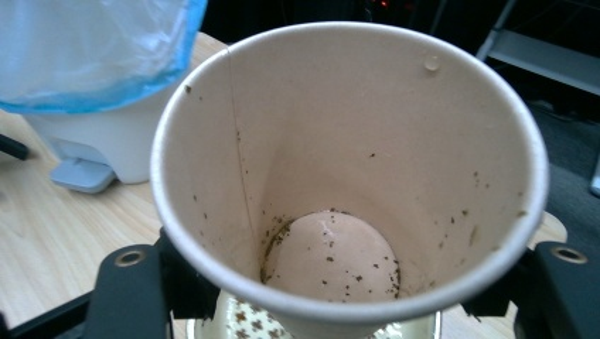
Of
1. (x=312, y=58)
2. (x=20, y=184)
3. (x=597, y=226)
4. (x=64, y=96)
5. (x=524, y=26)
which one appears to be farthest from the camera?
(x=524, y=26)

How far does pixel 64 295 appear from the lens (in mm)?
301

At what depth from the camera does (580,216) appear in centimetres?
128.4

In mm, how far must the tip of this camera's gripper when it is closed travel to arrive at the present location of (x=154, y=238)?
303

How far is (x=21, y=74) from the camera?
260 mm

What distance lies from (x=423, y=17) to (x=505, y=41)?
0.515 meters

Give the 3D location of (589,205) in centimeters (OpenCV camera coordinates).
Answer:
(126.3, 15.8, 133.2)

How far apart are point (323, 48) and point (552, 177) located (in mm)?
1789

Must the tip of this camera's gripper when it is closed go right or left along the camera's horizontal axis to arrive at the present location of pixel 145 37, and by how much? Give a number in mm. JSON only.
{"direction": "left", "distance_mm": 151}

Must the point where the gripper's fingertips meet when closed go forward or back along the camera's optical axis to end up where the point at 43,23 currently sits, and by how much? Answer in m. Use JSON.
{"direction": "forward", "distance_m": 0.124}

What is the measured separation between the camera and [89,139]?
336mm

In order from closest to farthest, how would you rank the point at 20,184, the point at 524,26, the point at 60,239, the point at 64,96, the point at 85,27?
1. the point at 85,27
2. the point at 64,96
3. the point at 60,239
4. the point at 20,184
5. the point at 524,26

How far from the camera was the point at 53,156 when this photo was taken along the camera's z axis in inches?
16.78

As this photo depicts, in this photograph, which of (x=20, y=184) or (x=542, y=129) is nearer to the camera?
(x=20, y=184)

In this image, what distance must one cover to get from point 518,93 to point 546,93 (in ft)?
0.450

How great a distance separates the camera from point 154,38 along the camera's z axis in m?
0.289

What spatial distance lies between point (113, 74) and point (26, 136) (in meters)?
0.286

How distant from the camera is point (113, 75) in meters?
0.283

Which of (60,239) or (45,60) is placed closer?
(45,60)

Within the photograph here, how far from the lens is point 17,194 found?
37.8 cm

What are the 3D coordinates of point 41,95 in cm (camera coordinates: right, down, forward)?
(-23.4, -6.7, 27.8)

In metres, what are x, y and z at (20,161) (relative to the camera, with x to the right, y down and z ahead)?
(-0.379, -0.010, 0.415)

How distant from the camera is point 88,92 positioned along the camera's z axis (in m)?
0.283

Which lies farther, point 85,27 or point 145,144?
point 145,144

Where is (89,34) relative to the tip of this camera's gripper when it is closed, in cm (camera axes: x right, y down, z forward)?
(-18.3, -11.9, 14.1)

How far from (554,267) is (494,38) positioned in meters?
1.963

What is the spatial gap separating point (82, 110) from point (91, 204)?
0.137 meters
